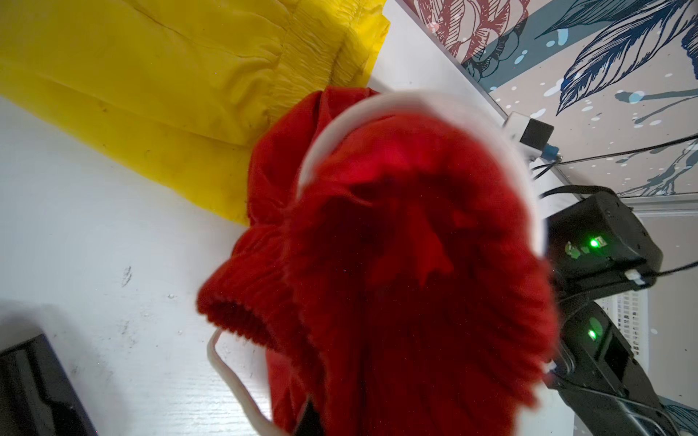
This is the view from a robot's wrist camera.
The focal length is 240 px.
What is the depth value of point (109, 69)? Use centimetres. 14.2
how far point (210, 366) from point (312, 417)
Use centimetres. 18.0
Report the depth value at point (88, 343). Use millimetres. 161
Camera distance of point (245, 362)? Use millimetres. 211
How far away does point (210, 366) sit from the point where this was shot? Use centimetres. 19.7
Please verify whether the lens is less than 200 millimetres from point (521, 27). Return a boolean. False
